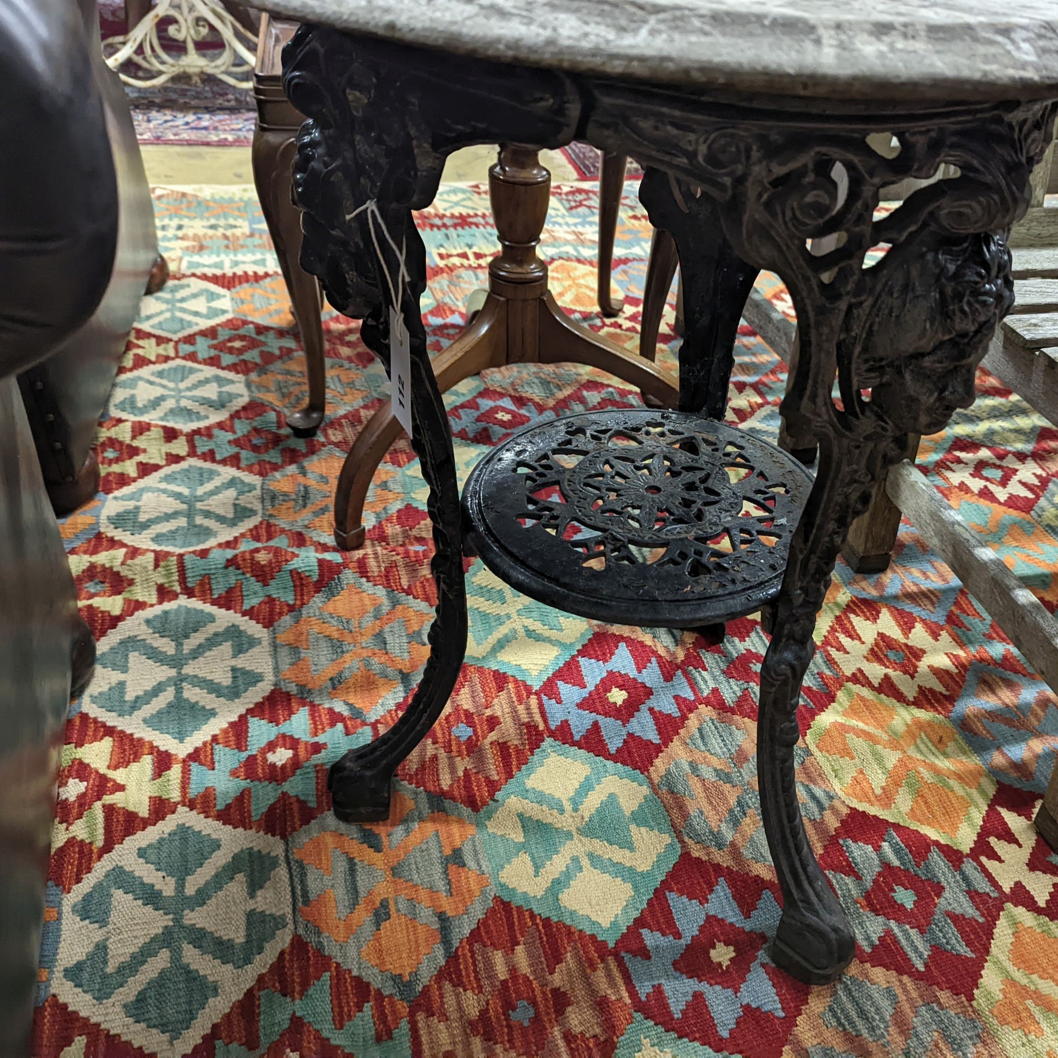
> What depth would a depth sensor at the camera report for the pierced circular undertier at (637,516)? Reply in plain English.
The pierced circular undertier at (637,516) is at a depth of 46.9 inches.
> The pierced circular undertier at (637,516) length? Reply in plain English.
The overall length of the pierced circular undertier at (637,516) works out to 11.3 inches.
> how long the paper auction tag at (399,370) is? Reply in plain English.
Physically, the paper auction tag at (399,370) is about 3.7 inches in length.
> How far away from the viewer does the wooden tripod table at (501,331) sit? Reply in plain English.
The wooden tripod table at (501,331) has a depth from the camera of 64.2 inches.
